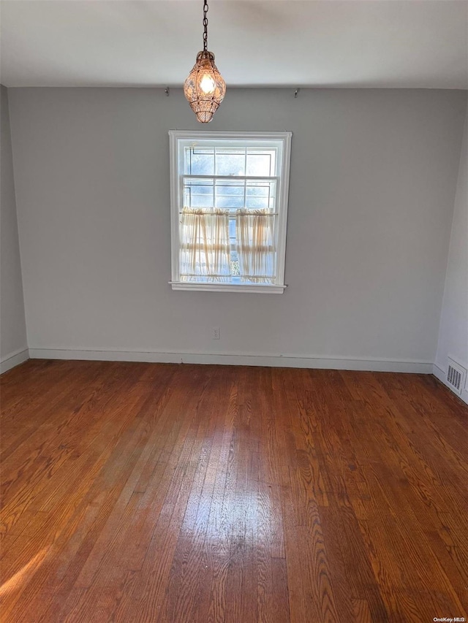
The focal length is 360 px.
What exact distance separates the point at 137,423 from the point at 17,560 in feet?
3.74

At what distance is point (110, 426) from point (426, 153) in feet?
11.6

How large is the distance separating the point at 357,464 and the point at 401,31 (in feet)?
8.90

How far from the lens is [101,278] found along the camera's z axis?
366cm

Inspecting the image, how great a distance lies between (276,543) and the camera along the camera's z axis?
166cm

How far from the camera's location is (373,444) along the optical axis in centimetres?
244

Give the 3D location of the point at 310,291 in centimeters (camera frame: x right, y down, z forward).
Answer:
(76, -20, 357)

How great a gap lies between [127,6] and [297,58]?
48.1 inches

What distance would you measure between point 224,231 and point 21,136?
2140 mm

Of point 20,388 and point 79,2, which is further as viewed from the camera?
point 20,388

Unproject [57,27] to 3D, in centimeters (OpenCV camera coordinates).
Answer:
(-113, -182, 229)

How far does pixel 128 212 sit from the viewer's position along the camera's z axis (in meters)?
3.51

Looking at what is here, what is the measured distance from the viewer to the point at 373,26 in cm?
218

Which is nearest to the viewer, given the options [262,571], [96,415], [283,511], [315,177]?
[262,571]

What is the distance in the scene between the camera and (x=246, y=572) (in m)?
1.51

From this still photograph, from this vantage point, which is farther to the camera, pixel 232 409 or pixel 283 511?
pixel 232 409

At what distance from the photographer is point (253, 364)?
375 centimetres

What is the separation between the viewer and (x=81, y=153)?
11.2 feet

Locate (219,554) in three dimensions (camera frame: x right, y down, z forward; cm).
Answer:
(-6, 109, 159)

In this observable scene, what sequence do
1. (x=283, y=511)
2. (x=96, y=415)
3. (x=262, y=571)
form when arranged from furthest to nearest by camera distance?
1. (x=96, y=415)
2. (x=283, y=511)
3. (x=262, y=571)

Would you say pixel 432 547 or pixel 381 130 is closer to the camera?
pixel 432 547

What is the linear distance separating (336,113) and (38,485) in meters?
3.63

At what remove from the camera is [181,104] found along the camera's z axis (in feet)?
10.8
